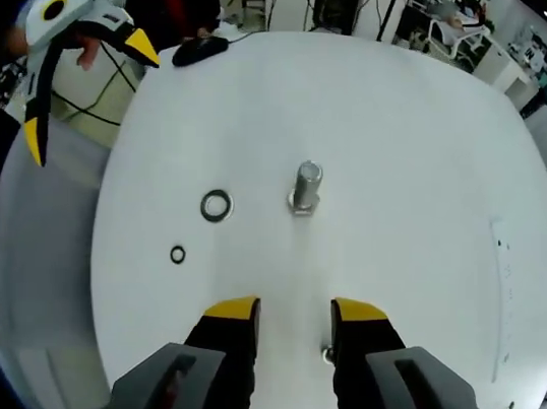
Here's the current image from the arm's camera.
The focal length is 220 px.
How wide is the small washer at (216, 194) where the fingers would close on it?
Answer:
Looks like 35 millimeters.
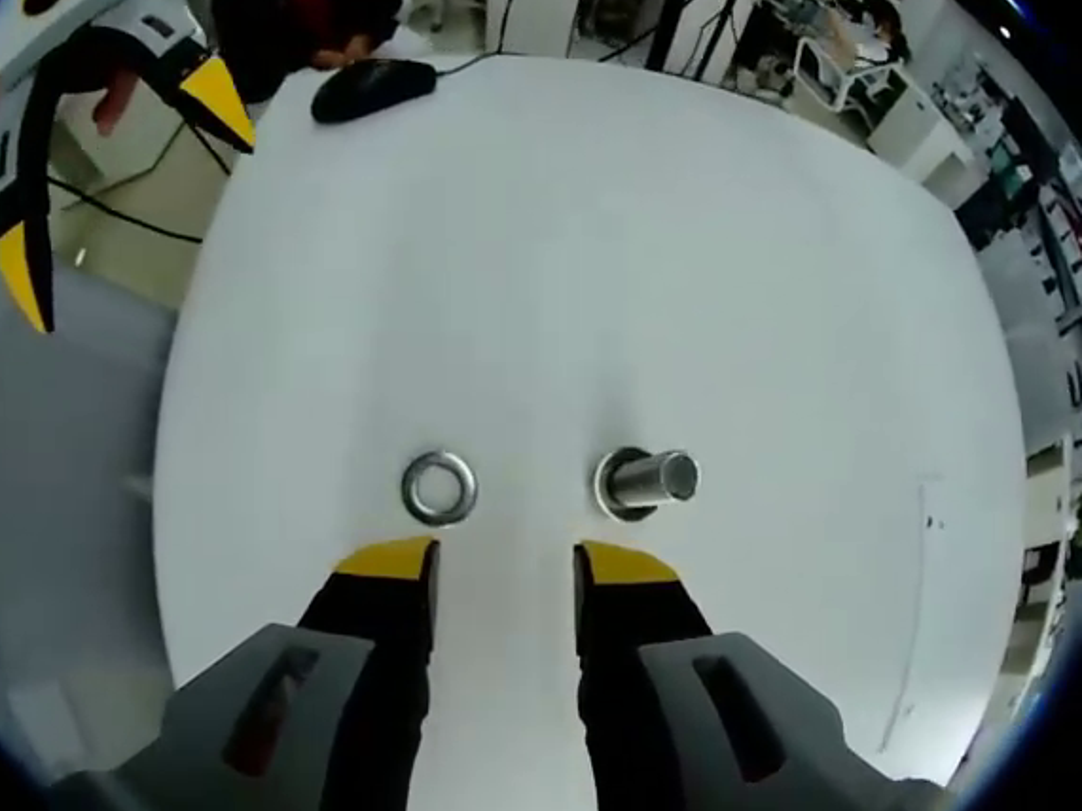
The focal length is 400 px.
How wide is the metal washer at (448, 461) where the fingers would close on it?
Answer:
Looks like 35 millimeters.
